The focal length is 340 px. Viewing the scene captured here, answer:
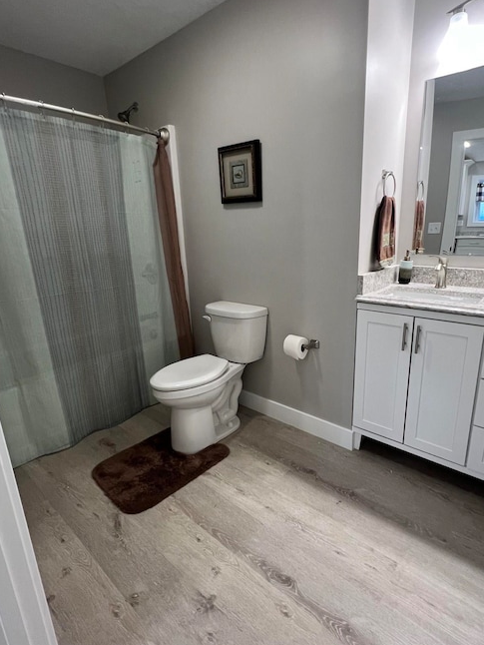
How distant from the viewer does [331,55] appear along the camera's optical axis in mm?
1515

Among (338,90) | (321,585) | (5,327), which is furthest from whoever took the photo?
(5,327)

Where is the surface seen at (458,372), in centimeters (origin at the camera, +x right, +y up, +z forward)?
(95, -22, 142)

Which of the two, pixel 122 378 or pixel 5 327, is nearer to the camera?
pixel 5 327

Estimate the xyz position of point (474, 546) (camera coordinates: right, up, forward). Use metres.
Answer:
(0.92, -0.88, 1.28)

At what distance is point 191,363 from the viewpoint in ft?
6.70

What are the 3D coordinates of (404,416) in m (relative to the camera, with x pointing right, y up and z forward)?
(0.81, -0.46, 1.63)

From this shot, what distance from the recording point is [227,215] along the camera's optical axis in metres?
2.15

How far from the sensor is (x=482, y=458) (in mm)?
1420

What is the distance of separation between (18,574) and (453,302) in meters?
1.73

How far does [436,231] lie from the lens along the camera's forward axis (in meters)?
1.85

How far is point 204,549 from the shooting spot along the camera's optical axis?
4.51 ft

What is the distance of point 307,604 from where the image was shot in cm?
115

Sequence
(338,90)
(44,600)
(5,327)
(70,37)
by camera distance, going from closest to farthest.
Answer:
1. (44,600)
2. (338,90)
3. (5,327)
4. (70,37)

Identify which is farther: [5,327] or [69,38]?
[69,38]

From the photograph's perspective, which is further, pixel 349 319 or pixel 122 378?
pixel 122 378

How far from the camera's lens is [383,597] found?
3.75 feet

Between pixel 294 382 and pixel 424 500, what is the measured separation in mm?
877

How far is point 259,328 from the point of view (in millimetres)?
2080

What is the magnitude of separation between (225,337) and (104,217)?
3.35ft

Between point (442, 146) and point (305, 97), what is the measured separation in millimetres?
805

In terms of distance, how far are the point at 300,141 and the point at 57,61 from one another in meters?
2.03

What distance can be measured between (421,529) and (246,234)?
5.63 ft
